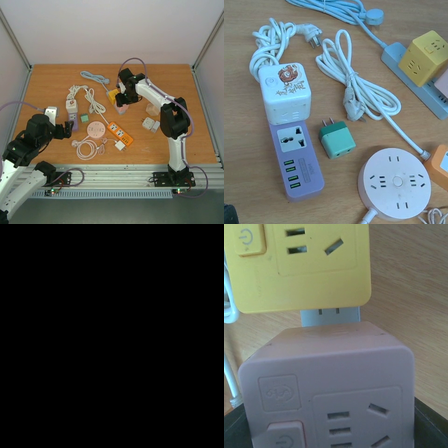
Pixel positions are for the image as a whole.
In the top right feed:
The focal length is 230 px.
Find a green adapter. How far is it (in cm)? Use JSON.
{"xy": [337, 139], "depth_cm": 33.0}
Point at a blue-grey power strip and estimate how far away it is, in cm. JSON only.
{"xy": [437, 107], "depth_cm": 40.6}
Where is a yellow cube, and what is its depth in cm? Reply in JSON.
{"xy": [426, 55], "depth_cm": 35.9}
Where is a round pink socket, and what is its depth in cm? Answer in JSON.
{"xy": [394, 182], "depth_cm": 31.6}
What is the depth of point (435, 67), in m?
0.359
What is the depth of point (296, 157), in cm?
30.1
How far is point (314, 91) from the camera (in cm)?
38.8
